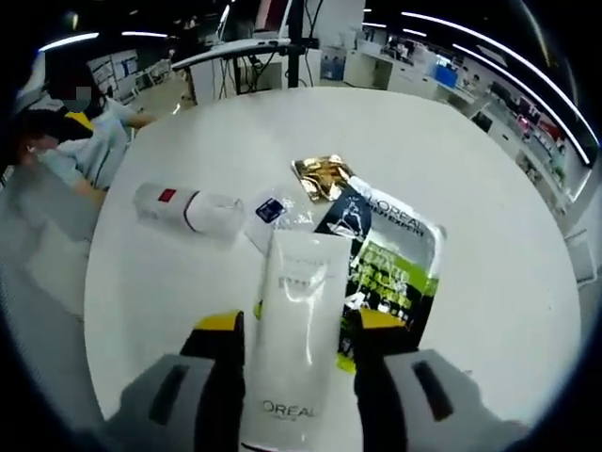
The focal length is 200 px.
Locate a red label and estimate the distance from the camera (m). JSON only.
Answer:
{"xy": [166, 196], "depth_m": 0.145}

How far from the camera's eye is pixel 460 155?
0.923ft

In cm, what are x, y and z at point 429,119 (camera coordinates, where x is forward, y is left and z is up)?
(38.0, -34.0, 27.7)

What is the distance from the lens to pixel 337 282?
13.3cm

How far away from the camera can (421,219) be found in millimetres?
173

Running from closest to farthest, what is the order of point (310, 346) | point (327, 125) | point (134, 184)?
point (310, 346) → point (134, 184) → point (327, 125)

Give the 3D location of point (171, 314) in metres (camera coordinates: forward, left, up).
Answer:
(0.115, 0.096, -0.067)

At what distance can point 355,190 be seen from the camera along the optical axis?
0.626 feet

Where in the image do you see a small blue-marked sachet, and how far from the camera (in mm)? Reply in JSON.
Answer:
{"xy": [271, 211], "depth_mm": 174}

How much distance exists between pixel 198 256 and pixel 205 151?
16.0 centimetres

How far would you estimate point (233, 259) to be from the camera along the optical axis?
146 mm

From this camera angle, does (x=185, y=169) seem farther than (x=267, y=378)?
Yes

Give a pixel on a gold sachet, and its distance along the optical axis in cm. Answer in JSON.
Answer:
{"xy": [322, 176], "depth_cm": 20.2}

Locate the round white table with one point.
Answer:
(489, 160)

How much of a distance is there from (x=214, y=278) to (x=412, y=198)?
0.212m

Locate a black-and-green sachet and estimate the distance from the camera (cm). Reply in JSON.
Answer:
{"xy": [393, 264], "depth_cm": 14.4}

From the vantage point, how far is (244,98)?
36.4 cm

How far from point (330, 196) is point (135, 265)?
0.200 m

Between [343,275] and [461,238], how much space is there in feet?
0.501

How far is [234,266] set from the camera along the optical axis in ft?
0.470

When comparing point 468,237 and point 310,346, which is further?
point 468,237

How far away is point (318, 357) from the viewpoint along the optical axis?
10.7 cm
